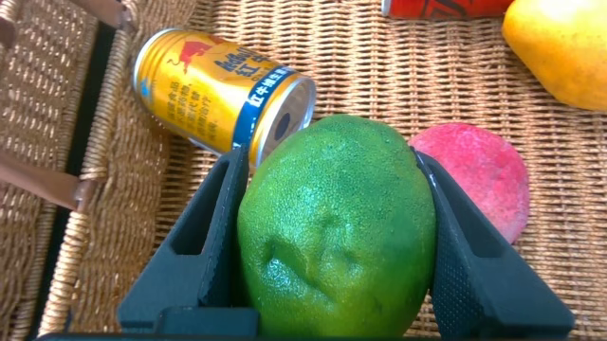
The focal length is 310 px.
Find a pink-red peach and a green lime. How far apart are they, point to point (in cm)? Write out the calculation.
Pink-red peach: pixel (474, 175), depth ~ 12.7 cm
Green lime: pixel (337, 227), depth ~ 8.1 cm
Gap across the image ~ 6.4 cm
Depth gap = 12.7 - 8.1 = 4.6 cm
Straight-line distance = sqrt(gap across the image**2 + depth gap**2) = sqrt(6.4**2 + 4.6**2) = 7.9 cm
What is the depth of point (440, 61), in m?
0.220
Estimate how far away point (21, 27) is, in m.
0.207
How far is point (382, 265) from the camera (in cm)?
8.1
